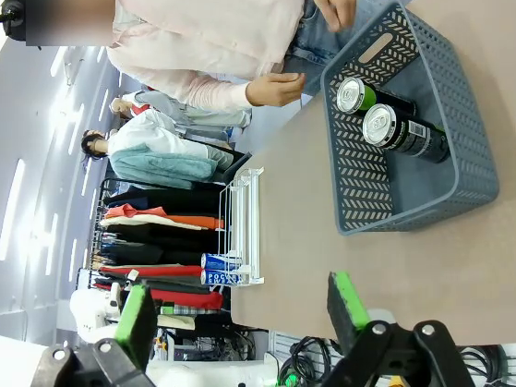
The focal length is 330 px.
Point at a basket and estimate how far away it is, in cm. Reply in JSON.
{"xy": [387, 190], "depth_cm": 53.6}
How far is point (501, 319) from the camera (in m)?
0.306
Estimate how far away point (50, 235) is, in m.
3.479
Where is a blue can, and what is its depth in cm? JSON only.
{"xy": [210, 261], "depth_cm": 107.7}
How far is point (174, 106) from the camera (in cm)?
274.9
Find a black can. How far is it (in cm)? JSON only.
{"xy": [390, 128], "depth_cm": 41.7}
